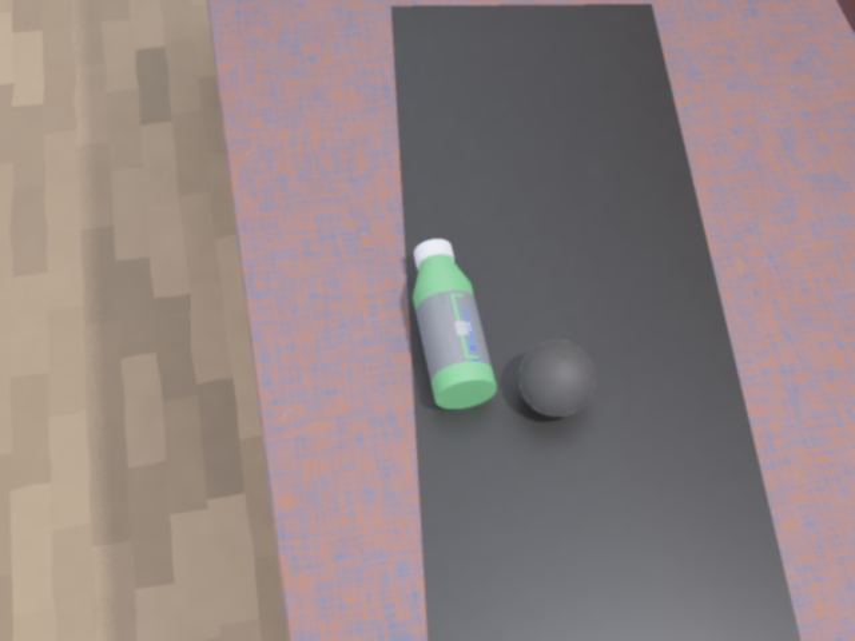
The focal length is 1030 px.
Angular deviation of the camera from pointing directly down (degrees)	30°
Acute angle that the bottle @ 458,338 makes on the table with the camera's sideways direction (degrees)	79°
